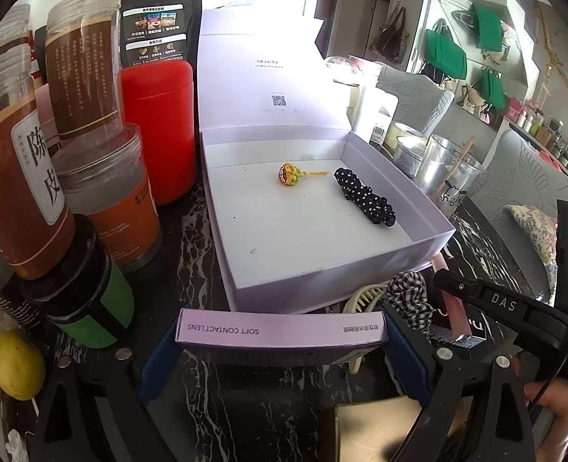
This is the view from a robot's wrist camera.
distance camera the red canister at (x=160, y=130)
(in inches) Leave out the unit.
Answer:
7
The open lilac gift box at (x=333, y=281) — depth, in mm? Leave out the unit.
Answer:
158
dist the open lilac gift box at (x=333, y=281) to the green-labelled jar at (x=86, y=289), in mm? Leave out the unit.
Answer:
160
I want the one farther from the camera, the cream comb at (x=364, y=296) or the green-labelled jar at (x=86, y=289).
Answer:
cream comb
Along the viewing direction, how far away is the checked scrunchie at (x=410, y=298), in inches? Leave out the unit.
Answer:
6
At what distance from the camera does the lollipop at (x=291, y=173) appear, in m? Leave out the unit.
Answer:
0.28
